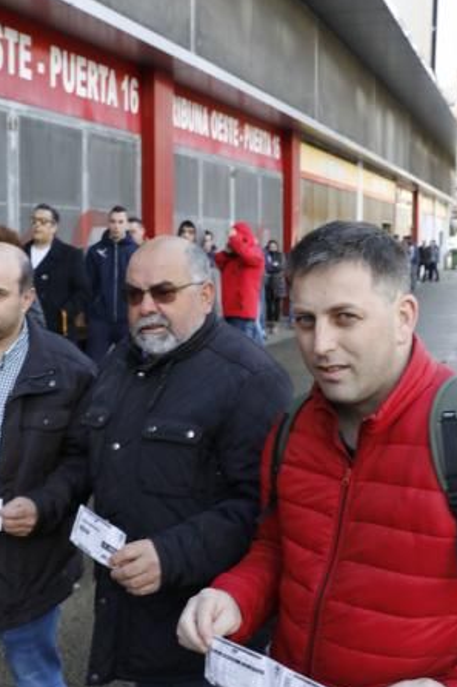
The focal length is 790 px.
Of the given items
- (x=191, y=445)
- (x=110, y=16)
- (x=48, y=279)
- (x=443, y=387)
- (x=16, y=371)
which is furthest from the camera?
(x=110, y=16)

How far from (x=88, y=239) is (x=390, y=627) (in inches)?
364

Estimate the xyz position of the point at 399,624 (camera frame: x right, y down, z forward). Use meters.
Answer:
(0.32, 0.52, 1.52)

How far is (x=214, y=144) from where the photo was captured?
1391 cm

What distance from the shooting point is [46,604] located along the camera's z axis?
2410 millimetres

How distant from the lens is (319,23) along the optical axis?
678 inches

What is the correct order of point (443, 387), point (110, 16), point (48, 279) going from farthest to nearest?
point (110, 16), point (48, 279), point (443, 387)

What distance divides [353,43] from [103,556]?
1952 cm

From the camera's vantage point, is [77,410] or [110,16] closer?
[77,410]

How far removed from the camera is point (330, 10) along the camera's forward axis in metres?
16.6

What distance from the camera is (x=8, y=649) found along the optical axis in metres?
2.43

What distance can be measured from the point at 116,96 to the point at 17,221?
8.81ft

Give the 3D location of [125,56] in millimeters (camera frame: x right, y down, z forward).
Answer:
(-1379, -3835, 10396)

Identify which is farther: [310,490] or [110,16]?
[110,16]

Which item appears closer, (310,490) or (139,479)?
(310,490)

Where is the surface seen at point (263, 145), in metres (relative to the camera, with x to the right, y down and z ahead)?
(0.74, -4.15, 16.41)

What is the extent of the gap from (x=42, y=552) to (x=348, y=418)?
1.23 metres

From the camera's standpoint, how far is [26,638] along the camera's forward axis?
242 centimetres

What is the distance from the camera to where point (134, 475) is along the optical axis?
6.84 feet

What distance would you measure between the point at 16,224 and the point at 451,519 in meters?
8.19

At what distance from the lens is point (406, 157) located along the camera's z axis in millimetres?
29868

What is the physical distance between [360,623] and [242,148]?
14.3m

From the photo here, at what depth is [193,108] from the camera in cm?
1297
